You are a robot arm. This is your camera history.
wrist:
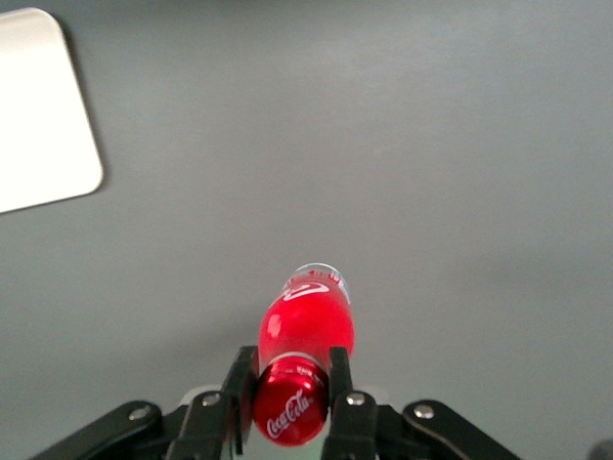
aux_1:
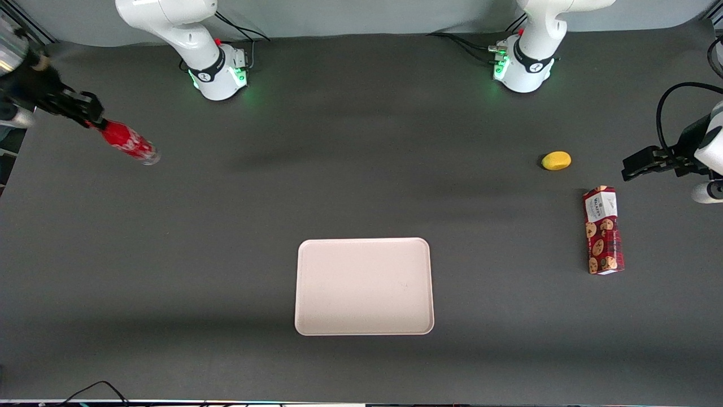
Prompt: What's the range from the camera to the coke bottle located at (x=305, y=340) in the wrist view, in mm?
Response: 177 mm

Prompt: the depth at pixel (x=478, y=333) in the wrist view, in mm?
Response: 633 mm

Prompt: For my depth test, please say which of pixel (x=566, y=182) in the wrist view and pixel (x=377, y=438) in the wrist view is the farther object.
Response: pixel (x=566, y=182) in the wrist view

